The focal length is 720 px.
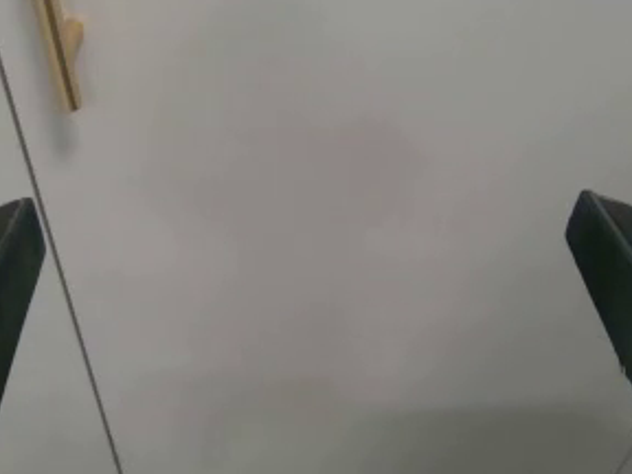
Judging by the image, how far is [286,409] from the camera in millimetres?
524

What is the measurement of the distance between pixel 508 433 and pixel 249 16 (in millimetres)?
381

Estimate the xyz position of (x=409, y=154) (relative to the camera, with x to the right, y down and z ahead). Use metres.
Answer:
(0.046, -0.041, 0.369)

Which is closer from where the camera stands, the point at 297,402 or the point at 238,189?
the point at 238,189

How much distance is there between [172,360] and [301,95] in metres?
0.224

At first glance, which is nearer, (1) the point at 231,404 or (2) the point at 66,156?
(2) the point at 66,156

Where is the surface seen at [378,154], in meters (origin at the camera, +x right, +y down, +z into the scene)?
(0.030, -0.041, 0.369)

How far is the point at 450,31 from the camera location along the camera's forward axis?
0.323 m

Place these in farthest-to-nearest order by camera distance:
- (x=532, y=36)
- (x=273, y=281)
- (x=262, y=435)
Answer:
(x=262, y=435) > (x=273, y=281) > (x=532, y=36)

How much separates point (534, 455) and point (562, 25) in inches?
14.52

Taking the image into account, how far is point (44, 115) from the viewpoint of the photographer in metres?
0.344

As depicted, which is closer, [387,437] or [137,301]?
[137,301]

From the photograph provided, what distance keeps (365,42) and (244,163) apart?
0.088 meters

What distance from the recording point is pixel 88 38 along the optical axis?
1.041ft

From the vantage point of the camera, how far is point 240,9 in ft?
1.023

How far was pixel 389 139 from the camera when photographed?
361 millimetres

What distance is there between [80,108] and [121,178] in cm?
4.6

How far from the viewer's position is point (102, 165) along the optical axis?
0.367 m

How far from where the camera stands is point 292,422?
1.768 ft

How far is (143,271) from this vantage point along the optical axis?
0.421 m

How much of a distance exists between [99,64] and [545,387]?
1.199 ft

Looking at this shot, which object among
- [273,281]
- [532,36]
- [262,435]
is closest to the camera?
[532,36]

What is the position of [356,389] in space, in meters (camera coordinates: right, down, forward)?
(0.027, 0.107, 0.509)
